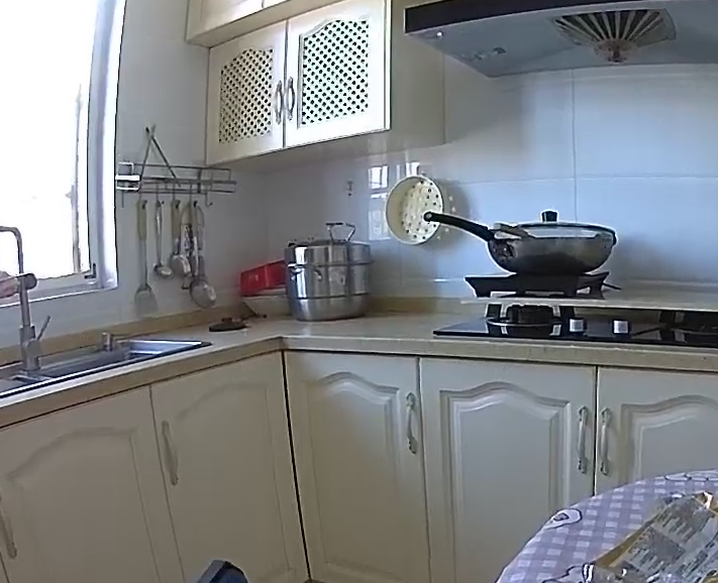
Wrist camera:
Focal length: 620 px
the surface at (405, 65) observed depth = 177 centimetres
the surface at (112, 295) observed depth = 185 centimetres
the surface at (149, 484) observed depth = 126 centimetres
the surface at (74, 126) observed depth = 189 centimetres
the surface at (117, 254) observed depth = 186 centimetres
